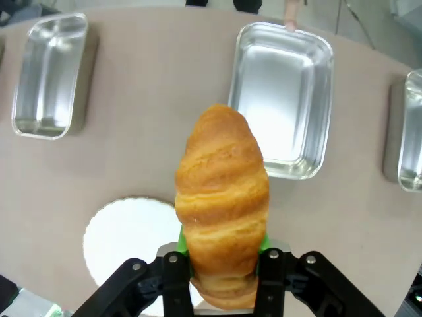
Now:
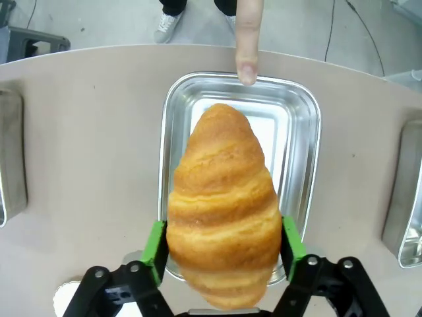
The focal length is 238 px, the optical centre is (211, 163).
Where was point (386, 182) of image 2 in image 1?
[381, 124]
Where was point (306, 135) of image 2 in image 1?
[325, 71]
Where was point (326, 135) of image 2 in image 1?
[336, 83]
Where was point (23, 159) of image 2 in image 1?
[88, 86]
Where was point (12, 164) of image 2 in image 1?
[83, 85]
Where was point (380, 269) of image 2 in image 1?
[383, 202]
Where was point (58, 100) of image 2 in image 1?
[135, 39]
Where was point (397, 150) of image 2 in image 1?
[388, 102]
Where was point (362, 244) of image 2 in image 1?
[367, 174]
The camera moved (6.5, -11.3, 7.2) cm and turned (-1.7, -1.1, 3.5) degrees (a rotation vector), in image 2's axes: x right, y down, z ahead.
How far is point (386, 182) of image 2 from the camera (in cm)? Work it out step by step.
Same point in image 1: (381, 124)
Lens distortion: too large to triangulate
Depth ≈ 23.7 cm
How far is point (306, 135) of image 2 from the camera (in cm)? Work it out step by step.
Same point in image 1: (325, 71)
Lens distortion: too large to triangulate
Depth ≈ 19.4 cm
